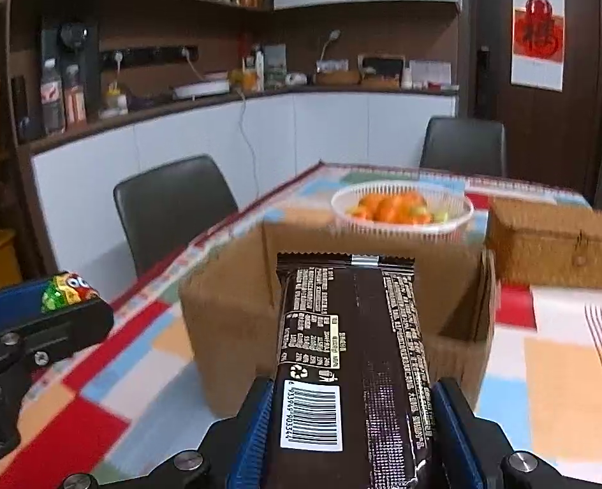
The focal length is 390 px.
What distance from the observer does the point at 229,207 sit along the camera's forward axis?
114.6 cm

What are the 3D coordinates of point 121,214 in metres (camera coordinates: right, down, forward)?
(-0.442, -0.080, 0.896)

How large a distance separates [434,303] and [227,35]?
88.98 inches

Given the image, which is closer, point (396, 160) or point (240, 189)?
point (240, 189)

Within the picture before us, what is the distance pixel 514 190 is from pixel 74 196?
4.121 ft

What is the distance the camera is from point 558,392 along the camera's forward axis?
0.330m

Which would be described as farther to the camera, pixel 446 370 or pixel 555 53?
pixel 555 53

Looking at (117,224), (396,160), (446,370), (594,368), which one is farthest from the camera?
(396,160)

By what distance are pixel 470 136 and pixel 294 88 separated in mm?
986

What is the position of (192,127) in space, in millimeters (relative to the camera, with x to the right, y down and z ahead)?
(-420, -447, 1416)

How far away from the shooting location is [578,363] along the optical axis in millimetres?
362

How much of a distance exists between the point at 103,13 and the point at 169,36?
0.437 m

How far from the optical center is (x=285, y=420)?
9.5 centimetres

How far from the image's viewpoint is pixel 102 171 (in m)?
1.073

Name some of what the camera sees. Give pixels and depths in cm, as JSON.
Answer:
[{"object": "dark brown chocolate bar", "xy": [352, 384], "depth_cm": 10.6}]

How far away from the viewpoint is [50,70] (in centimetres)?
86.5

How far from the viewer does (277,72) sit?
2325 mm

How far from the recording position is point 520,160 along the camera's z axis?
2146 mm
